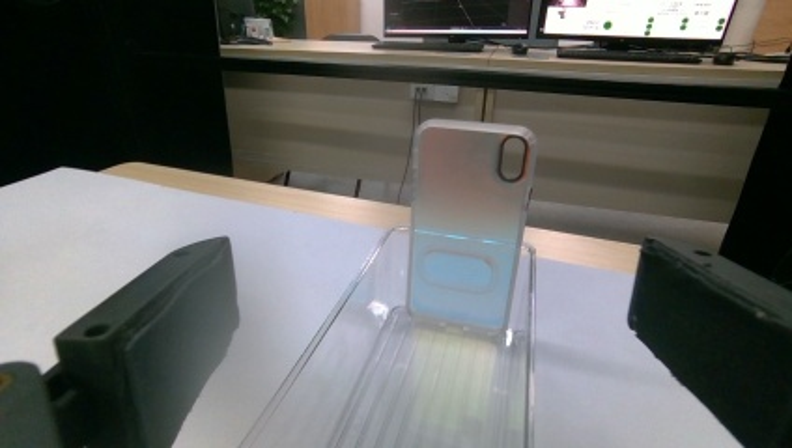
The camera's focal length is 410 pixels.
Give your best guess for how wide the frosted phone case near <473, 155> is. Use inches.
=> 2.8 inches
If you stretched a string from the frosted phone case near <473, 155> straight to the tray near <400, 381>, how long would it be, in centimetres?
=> 14.9 centimetres
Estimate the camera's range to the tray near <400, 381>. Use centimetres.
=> 25.8 centimetres
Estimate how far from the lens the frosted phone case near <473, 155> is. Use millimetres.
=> 249 millimetres
